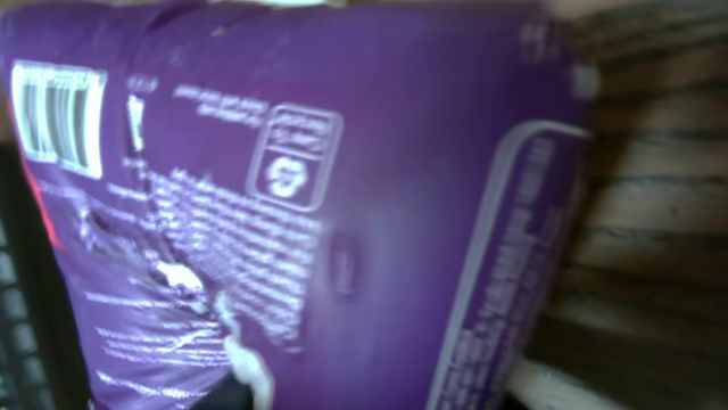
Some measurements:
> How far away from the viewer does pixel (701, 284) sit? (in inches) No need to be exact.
3
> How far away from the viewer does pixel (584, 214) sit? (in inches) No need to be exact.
3
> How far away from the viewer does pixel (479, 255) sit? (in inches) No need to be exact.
3
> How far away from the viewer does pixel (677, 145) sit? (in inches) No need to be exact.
3
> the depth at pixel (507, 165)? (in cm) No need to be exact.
7
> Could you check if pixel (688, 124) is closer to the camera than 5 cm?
No
